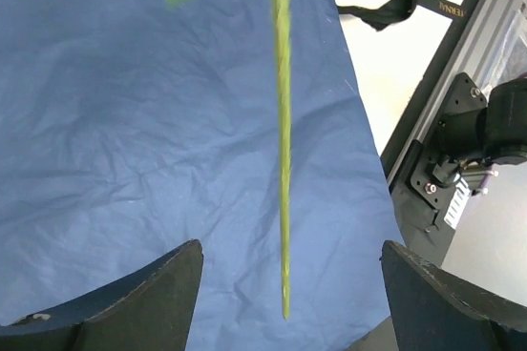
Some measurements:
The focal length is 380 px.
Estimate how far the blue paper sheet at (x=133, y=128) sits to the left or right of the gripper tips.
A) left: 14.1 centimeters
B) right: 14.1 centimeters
A)
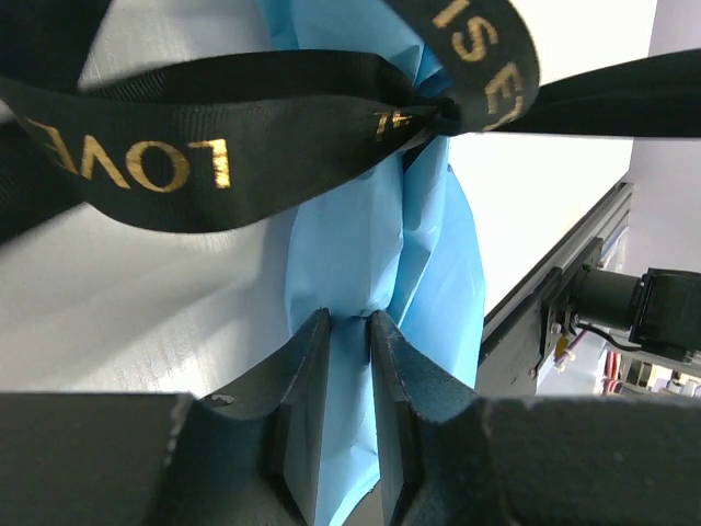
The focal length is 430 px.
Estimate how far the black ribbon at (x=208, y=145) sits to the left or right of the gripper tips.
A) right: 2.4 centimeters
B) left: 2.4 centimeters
B)
